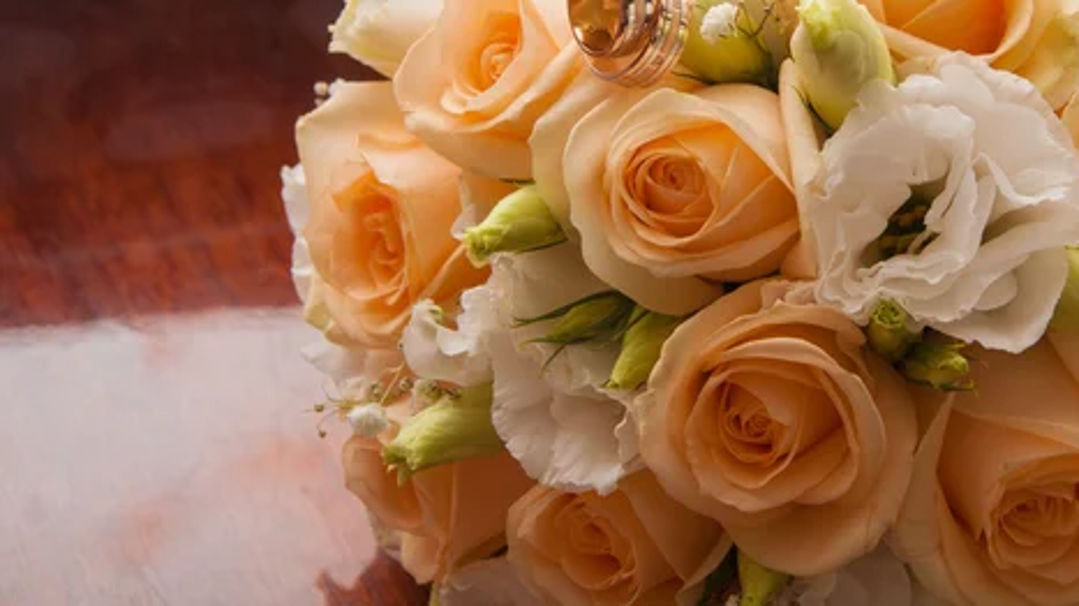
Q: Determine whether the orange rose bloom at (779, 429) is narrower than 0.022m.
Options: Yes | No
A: No
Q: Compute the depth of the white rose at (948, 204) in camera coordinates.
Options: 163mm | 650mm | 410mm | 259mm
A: 410mm
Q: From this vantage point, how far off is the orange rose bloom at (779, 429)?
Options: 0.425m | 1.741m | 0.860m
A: 0.425m
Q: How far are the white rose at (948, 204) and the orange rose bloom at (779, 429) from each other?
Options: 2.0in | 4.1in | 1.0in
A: 2.0in
